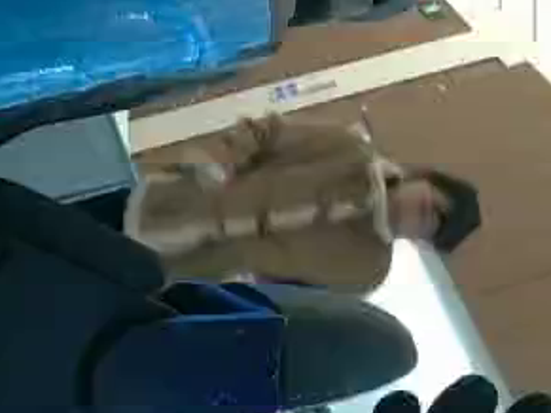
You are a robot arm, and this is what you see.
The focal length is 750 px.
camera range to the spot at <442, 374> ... 2.63 metres
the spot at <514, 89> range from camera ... 3.63 metres
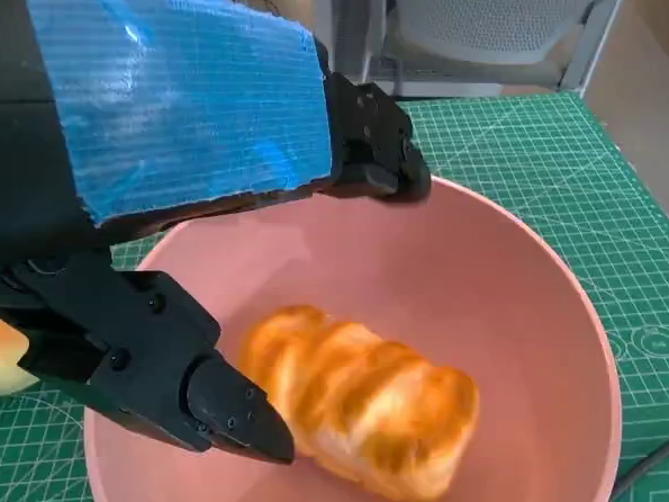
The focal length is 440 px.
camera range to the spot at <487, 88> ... 1.02 metres
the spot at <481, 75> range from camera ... 1.00 metres
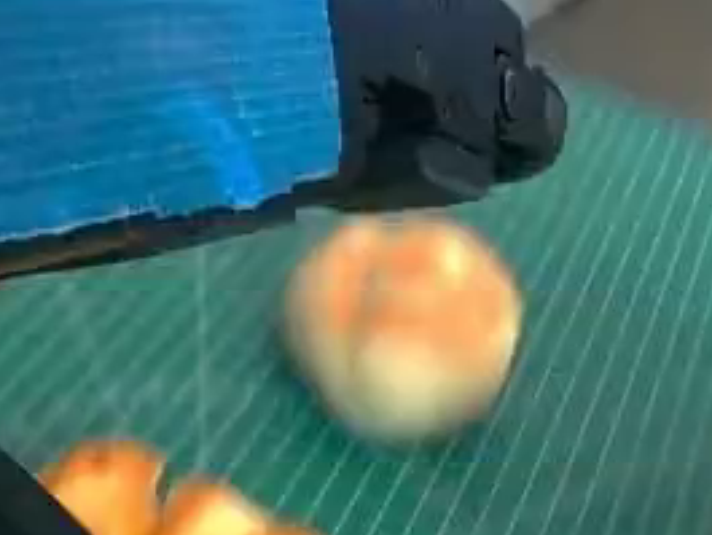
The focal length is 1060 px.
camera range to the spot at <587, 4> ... 2.01 metres
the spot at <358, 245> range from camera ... 0.34 metres
